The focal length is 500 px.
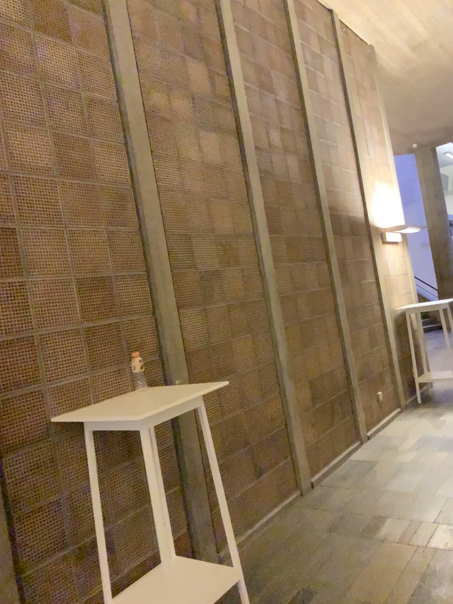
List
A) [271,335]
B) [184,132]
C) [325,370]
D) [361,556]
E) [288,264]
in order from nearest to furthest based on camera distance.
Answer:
[361,556] → [184,132] → [271,335] → [288,264] → [325,370]

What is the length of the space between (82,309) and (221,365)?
118cm

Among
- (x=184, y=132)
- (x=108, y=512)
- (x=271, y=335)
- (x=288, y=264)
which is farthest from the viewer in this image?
(x=288, y=264)

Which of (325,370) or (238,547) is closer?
(238,547)

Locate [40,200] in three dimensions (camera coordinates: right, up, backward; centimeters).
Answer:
(-90, 46, -246)

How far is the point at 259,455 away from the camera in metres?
3.61

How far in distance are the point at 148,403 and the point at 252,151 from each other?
2.50 m

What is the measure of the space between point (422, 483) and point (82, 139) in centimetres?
333

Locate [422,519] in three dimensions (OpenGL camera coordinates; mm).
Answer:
(1257, -1427, -3211)

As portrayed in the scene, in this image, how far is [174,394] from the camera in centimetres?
245

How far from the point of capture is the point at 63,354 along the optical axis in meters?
2.44

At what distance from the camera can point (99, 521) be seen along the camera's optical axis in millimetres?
2355

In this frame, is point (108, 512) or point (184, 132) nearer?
point (108, 512)

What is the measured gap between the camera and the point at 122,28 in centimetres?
306

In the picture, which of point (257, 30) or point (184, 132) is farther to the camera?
point (257, 30)

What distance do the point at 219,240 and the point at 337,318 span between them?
6.05 feet

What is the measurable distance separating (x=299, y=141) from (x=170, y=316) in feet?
8.67

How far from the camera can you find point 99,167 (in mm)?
2795

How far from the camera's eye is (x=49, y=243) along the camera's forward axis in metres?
2.47

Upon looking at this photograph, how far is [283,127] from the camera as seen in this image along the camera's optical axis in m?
4.61

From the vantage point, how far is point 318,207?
5.00 m

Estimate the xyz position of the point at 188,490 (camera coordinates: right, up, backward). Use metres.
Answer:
(-0.21, -1.13, -2.91)

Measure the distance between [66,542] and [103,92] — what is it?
2381 mm
